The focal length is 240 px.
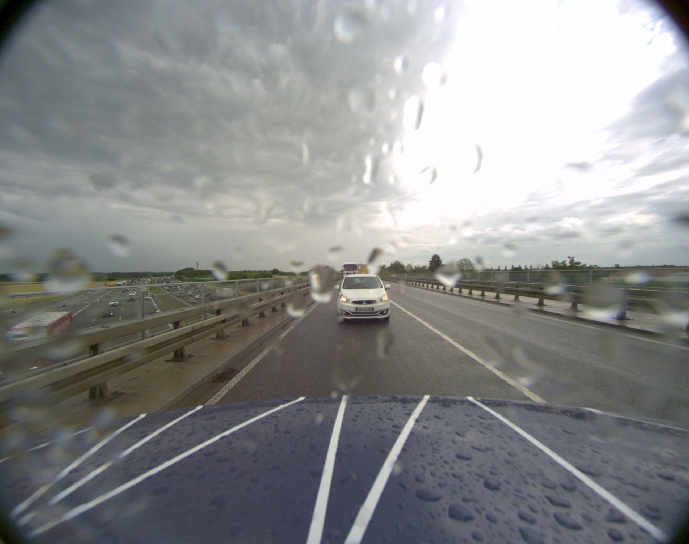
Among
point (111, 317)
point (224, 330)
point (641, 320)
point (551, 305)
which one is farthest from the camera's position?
point (551, 305)

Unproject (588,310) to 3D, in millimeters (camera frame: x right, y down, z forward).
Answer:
(8459, 1247, 8427)

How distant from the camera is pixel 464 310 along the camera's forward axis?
958cm

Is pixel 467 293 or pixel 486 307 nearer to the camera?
pixel 486 307

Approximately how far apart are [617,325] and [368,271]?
53.8 meters

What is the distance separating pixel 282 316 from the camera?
29.6 ft

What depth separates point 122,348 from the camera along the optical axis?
307cm

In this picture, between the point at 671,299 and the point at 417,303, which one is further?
the point at 417,303

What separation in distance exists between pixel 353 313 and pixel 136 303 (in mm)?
5185

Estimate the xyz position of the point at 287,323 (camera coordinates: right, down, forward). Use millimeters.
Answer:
(-1984, 1652, 8216)

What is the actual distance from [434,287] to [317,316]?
1590 centimetres

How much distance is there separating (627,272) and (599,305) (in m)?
4.30

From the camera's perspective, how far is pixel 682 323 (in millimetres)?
5014

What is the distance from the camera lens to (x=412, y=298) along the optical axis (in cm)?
1472

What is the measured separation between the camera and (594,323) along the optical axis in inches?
258

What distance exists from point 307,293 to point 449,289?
450 inches

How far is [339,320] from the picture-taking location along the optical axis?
8.42 metres

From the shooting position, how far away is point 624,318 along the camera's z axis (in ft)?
22.9

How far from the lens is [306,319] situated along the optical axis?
8.81 meters

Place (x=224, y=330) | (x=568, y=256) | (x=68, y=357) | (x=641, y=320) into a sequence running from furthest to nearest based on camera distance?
(x=568, y=256), (x=641, y=320), (x=224, y=330), (x=68, y=357)

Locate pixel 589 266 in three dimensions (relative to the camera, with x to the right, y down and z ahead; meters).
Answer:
(41.05, -1.48, 40.75)

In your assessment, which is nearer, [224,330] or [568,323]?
[224,330]

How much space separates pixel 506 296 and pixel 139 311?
12507 mm
